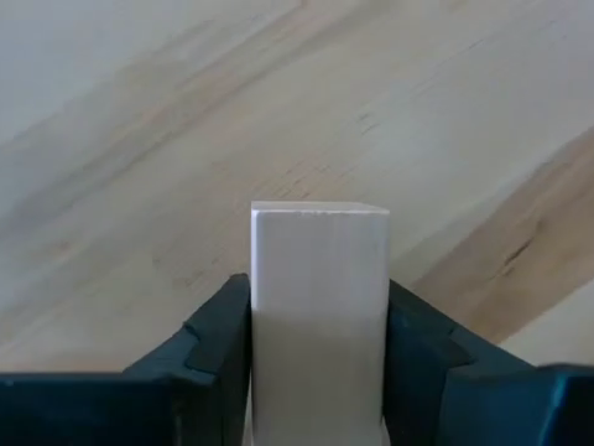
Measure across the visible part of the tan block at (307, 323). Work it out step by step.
True size ≈ 2.8 cm
Edge pixels: (251, 323), (386, 323)
Apparent size = 386 − 251 = 135 px
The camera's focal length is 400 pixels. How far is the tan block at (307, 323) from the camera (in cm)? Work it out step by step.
Depth = focal length × true size / apparent size = 400 × 2.8 / 135 = 8.3 cm
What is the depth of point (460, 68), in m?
0.120
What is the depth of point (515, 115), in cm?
12.4
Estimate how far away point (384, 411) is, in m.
0.086
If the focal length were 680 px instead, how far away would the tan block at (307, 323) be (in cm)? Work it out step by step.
Depth = focal length × true size / apparent size = 680 × 2.8 / 135 = 14.1 cm
